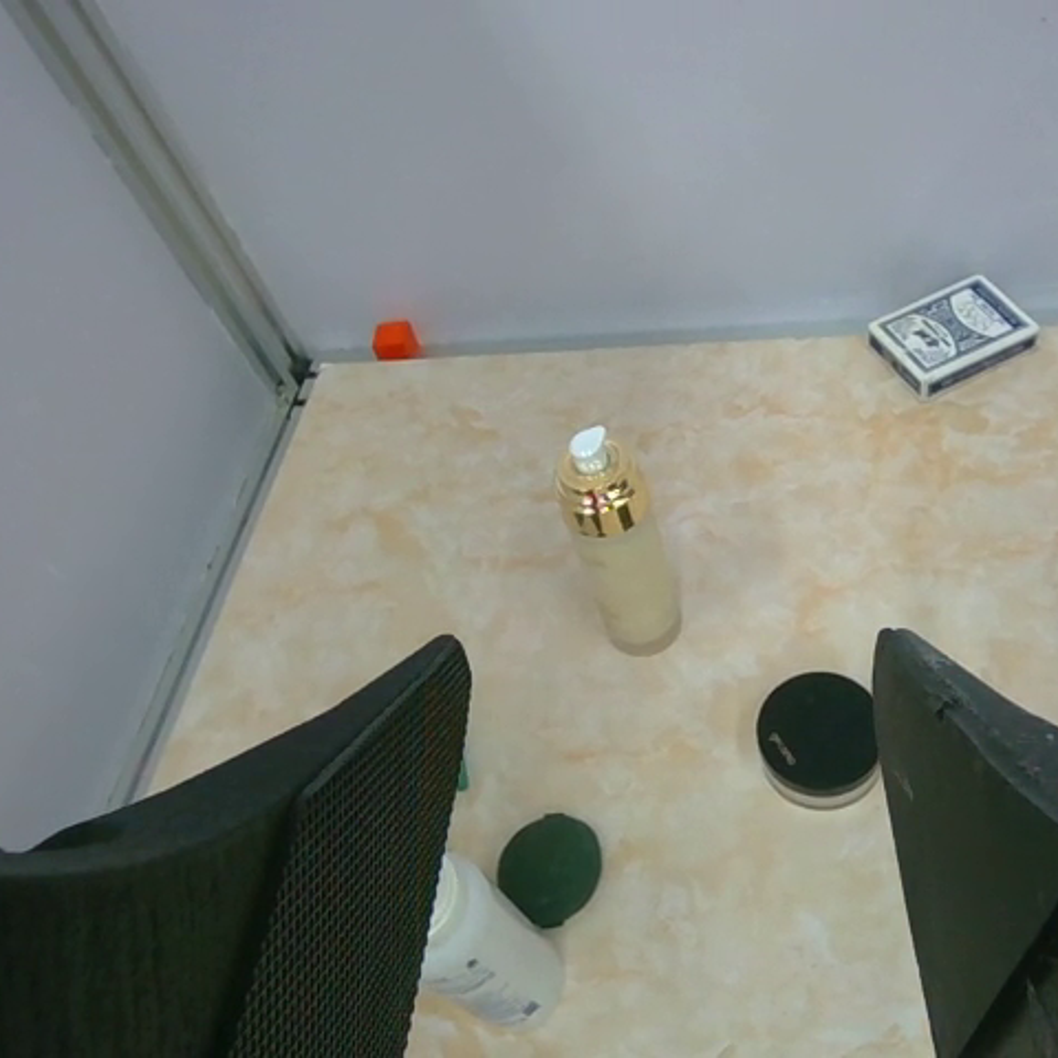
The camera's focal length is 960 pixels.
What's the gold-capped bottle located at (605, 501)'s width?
around 1.6 inches
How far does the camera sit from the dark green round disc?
around 18.3 inches
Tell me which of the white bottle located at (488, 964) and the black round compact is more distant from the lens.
the black round compact
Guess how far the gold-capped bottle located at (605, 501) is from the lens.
around 17.0 inches
